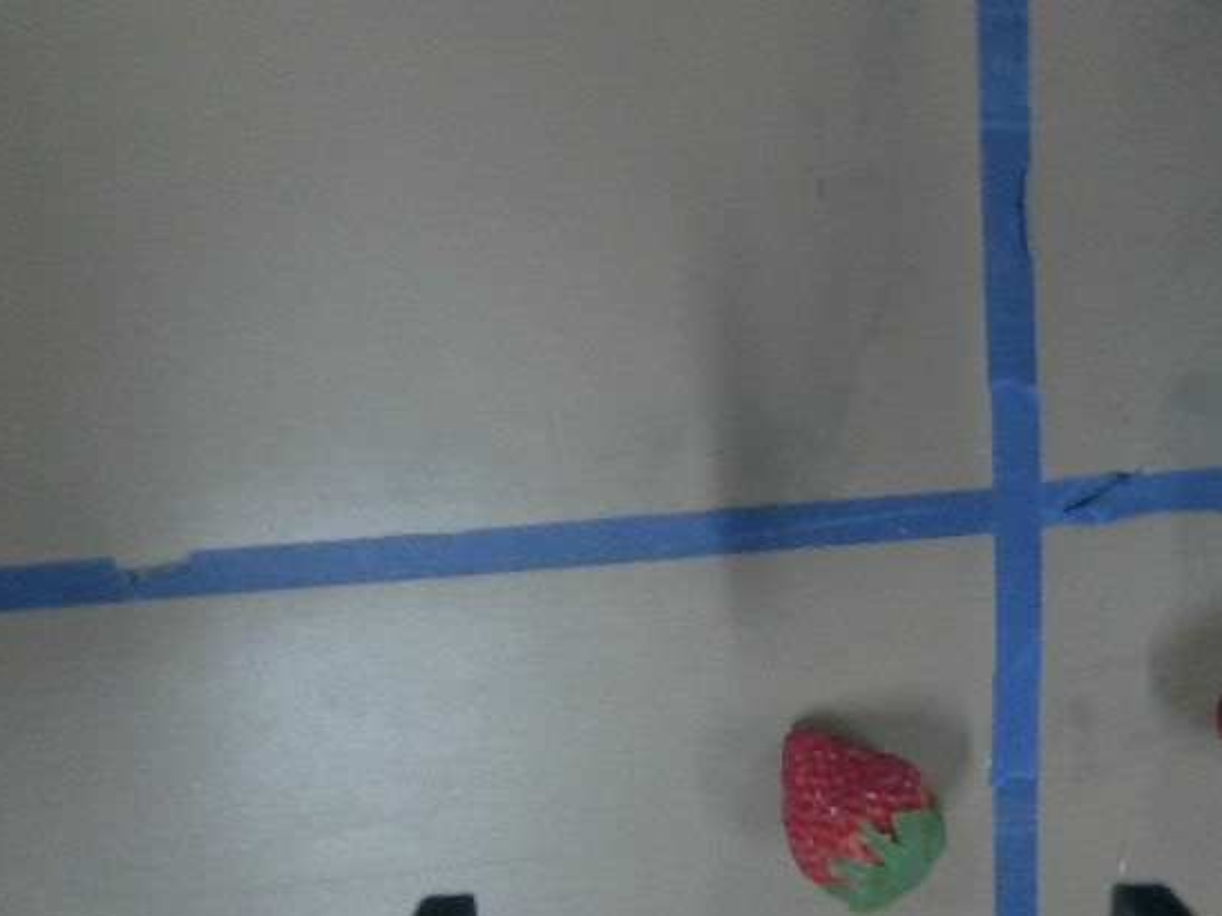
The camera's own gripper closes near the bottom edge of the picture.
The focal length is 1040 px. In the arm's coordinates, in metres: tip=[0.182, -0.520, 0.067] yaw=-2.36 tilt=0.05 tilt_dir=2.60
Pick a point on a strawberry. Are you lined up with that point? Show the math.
Strawberry: at (863, 814)
Going straight down, the gripper lands at: (762, 750)
Error right in the picture ≈ 0.019 m
Error up in the picture ≈ -0.003 m
Picture right, in the arm's axes = (cos(yaw), sin(yaw)) = (cos(-2.36), sin(-2.36)) = (-0.710, -0.704)
Picture up, in the arm's axes = (-sin(yaw), cos(yaw)) = (0.704, -0.710)
Move = error right × picture right + error up × picture up = 0.019 × (-0.710, -0.704) + (-0.003) × (0.704, -0.710) = (-0.016, -0.011) m
Goal = tip + move = (0.182, -0.520) + (-0.016, -0.011) = (0.166, -0.531) m
Length of the move = √((-0.016)² + (-0.011)²) = 0.019 m
Lined up (within 0.02 m)? 0.019 < 0.02, so yes
